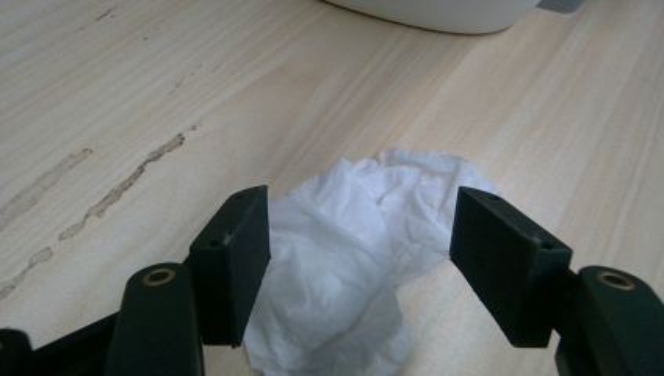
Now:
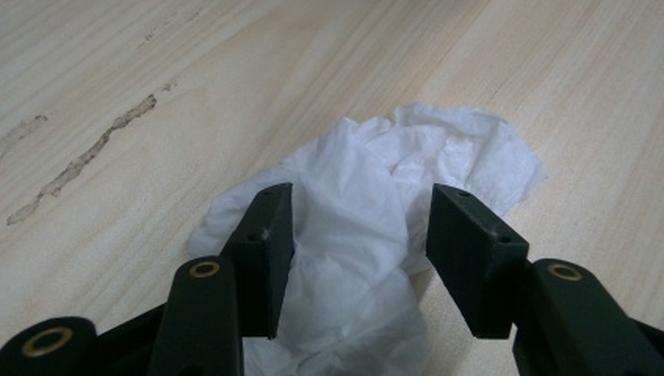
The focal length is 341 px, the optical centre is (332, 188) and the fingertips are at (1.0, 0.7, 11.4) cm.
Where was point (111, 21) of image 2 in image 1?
[147, 70]
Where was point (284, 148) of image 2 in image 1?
[290, 181]
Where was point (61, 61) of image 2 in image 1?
[105, 103]
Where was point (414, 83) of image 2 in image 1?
[396, 130]
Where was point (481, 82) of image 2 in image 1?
[450, 130]
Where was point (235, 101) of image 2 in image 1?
[250, 141]
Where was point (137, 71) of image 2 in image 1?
[168, 113]
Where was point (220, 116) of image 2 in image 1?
[237, 153]
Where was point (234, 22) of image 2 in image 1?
[249, 75]
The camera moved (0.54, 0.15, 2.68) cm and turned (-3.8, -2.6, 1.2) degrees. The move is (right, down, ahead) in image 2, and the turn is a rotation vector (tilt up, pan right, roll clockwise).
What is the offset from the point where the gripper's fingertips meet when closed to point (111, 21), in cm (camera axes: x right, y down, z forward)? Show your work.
Match in image 1: (147, 70)
Lens distortion: small
With the camera's turn undone = (147, 70) rotated by (3.8, 2.6, -1.2) degrees = (160, 51)
Parallax in x = 160 - 111 = 49 px
Pixels from centre = 160 - 332 = -172 px
Depth = (focal length * move right - pixels from centre * move ahead) / parallax = (341 * 0.54 - (-172) * 2.68) / 49 = (184.14 - (-460.96)) / 49 = 645.1 / 49 = 13.2 cm
Right of the camera = (x - centre x) * depth / focal length = (111 - 332) * 13.2 / 341 = -8.6 cm
Down from the camera = (y - centre y) * depth / focal length = (21 - 188) * 13.2 / 341 = -6.5 cm
Offset = (right, down, depth) - fingertips = (-8.6, -6.5, 13.2) - (1.0, 0.7, 11.4) = (-9.6, -7.2, 1.8) cm
Is that point where the fingertips would close? no
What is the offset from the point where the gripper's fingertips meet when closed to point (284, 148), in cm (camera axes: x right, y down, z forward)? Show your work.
Match in image 1: (290, 181)
Lens distortion: small
With the camera's turn undone = (290, 181) rotated by (3.8, 2.6, -1.2) degrees = (305, 159)
Parallax in x = 305 - 284 = 21 px
Pixels from centre = 305 - 332 = -27 px
Depth = (focal length * move right - pixels from centre * move ahead) / parallax = (341 * 0.54 - (-27) * 2.68) / 21 = (184.14 - (-72.36)) / 21 = 256.5 / 21 = 12.2 cm
Right of the camera = (x - centre x) * depth / focal length = (284 - 332) * 12.2 / 341 = -1.7 cm
Down from the camera = (y - centre y) * depth / focal length = (148 - 188) * 12.2 / 341 = -1.4 cm
Offset = (right, down, depth) - fingertips = (-1.7, -1.4, 12.2) - (1.0, 0.7, 11.4) = (-2.7, -2.1, 0.8) cm
Is that point where the fingertips would close? no
